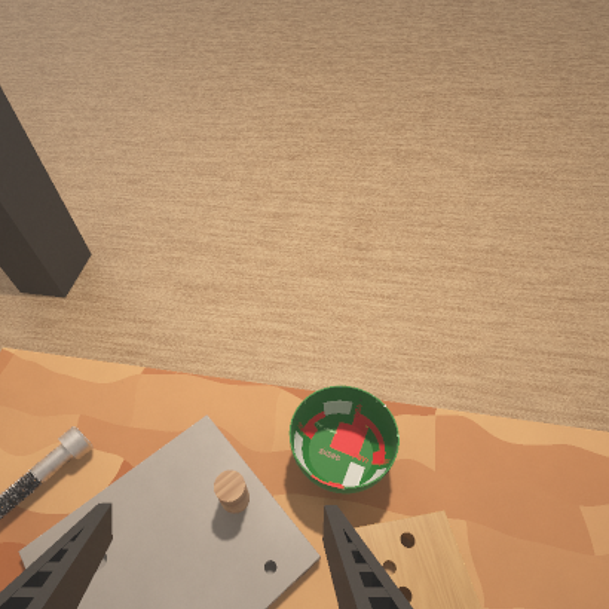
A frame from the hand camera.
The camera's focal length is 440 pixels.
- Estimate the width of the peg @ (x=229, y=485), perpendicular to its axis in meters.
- Approximately 0.028 meters
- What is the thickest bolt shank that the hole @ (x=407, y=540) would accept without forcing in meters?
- Approximately 0.012 meters
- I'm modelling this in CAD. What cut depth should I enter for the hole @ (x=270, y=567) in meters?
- Approximately 0.012 meters
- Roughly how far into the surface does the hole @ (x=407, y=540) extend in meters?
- Approximately 0.017 meters
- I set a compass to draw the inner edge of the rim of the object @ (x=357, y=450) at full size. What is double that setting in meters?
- Approximately 0.098 meters
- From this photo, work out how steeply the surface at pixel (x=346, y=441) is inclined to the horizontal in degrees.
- Approximately 0 deg
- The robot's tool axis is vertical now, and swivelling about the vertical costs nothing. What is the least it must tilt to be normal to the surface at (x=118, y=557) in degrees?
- Approximately 0 deg
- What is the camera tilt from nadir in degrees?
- Approximately 40 deg
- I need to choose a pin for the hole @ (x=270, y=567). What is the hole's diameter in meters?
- Approximately 0.011 meters
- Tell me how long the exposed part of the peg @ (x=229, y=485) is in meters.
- Approximately 0.039 meters
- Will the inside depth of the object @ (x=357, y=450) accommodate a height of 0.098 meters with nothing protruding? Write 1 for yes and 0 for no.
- 0
